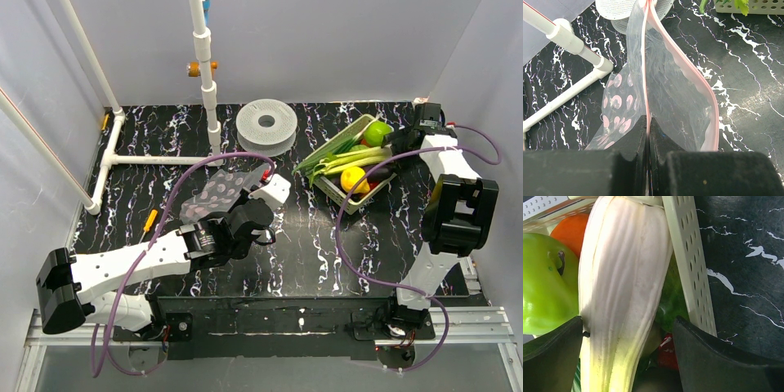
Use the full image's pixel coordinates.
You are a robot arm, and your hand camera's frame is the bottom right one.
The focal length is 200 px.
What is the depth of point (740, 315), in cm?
19.7
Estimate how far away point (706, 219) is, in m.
0.170
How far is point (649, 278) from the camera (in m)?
0.123
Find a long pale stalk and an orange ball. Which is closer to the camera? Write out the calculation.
Long pale stalk: pixel (618, 287), depth ≈ 12.3 cm
Orange ball: pixel (570, 230), depth ≈ 16.6 cm
Depths: 12.3 < 16.6
Closer to the camera: long pale stalk
